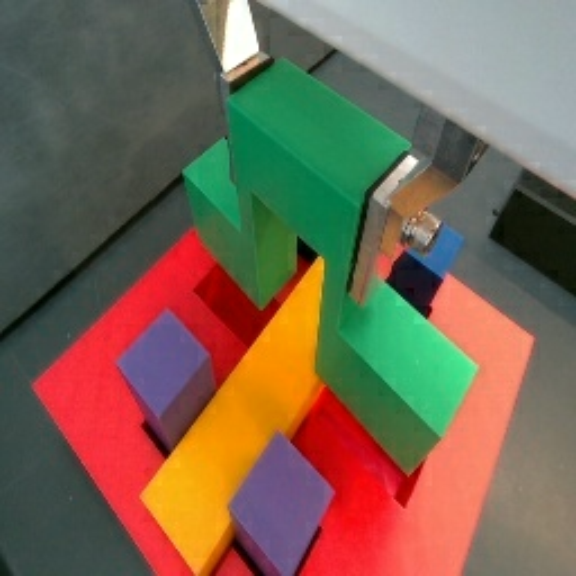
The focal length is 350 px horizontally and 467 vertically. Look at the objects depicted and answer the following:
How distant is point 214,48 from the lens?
13.1 cm

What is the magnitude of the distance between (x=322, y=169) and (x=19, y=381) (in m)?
0.273

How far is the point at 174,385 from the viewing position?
0.503ft

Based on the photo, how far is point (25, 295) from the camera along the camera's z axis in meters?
0.285

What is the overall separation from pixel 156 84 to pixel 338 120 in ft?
0.932

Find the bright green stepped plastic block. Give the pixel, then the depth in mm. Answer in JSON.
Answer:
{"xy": [338, 214], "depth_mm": 115}

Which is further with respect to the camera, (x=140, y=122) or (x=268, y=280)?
(x=140, y=122)

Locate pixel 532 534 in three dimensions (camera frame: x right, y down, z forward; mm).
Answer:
(167, 122, 233)

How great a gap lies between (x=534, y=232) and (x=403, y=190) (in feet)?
0.981

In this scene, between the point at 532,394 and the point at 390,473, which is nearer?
the point at 390,473

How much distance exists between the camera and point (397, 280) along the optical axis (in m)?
0.210

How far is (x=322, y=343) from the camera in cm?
16.8

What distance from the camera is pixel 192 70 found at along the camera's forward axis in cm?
36.9

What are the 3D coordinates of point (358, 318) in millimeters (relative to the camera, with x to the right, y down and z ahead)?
(34, 9, 156)

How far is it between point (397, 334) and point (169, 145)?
0.952ft

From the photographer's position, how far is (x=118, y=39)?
12.70 inches

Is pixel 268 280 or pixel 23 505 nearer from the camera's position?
pixel 268 280

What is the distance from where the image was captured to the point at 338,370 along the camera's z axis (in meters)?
0.169
